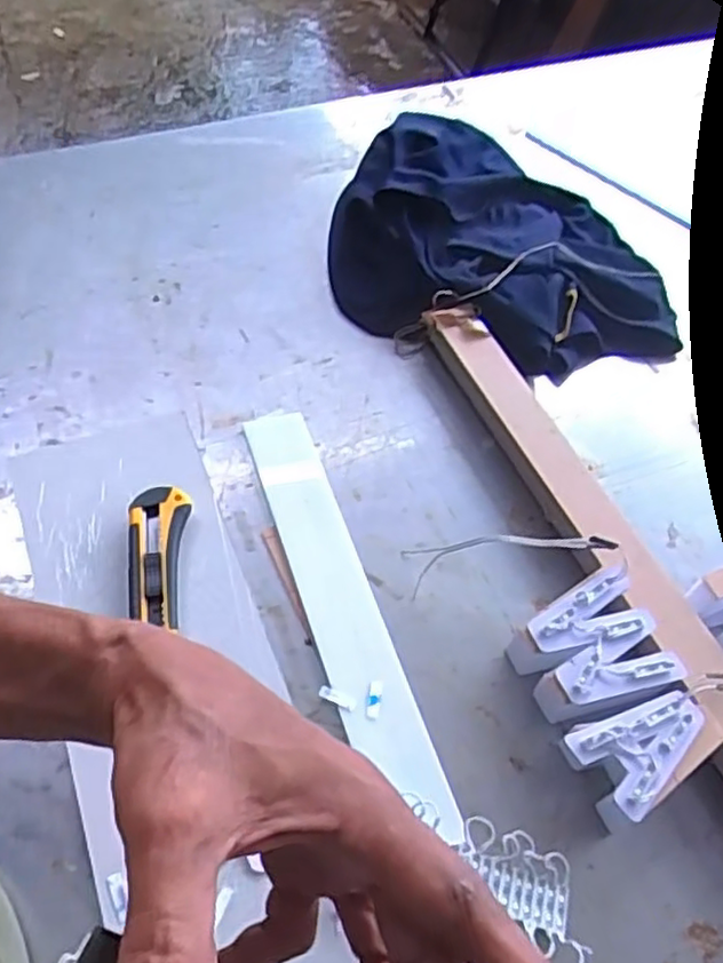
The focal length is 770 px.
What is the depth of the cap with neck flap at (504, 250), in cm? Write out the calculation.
Edges: (329, 226), (677, 317)
True size ≈ 34.1 cm
Size in pixels = √((677 − 329)² + (317 − 226)²) = 360 px
Distance = focal length × true size / size in pixels = 770 × 34.1 / 360 = 72.9 cm
